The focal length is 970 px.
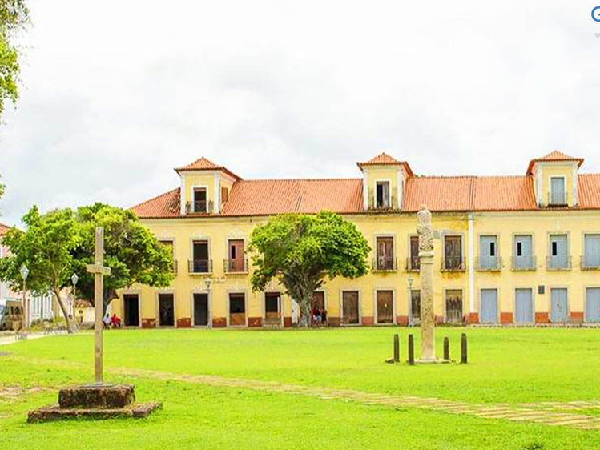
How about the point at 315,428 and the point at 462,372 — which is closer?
the point at 315,428

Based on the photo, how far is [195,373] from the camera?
17.6 meters

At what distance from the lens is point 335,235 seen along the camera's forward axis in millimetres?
46572

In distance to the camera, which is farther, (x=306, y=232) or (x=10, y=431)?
(x=306, y=232)

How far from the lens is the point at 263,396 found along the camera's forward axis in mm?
13186

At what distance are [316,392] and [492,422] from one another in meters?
4.07

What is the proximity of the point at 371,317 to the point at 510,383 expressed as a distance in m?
38.6

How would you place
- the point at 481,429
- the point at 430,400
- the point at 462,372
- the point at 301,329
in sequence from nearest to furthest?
the point at 481,429, the point at 430,400, the point at 462,372, the point at 301,329

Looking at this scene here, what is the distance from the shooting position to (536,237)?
5167cm

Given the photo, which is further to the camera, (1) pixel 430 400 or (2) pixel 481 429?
(1) pixel 430 400

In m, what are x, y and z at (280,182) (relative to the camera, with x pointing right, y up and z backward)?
(-1.11, 2.45, -56.55)

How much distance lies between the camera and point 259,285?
4936cm

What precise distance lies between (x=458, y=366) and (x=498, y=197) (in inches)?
1385

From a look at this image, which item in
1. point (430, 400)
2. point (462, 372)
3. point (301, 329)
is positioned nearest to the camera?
point (430, 400)

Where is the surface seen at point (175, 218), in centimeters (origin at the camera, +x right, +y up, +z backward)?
(-693, 33, -5400)

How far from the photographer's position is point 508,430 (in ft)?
30.7

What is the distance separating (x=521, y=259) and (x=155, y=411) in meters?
42.6

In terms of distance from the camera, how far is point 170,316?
180ft

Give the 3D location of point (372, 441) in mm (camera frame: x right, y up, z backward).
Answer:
(666, -1981, -8766)

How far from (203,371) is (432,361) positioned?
499 cm

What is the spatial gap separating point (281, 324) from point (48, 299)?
814 inches

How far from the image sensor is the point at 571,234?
2017 inches

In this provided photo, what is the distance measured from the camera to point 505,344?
2767 cm
